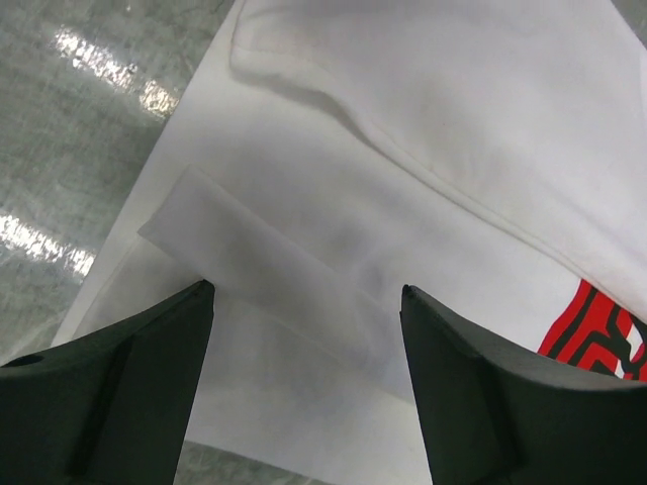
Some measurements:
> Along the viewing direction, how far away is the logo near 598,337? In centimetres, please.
roughly 23.6 centimetres
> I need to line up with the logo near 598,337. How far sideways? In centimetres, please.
right: 17.3 centimetres
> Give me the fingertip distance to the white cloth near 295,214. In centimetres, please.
roughly 3.3 centimetres
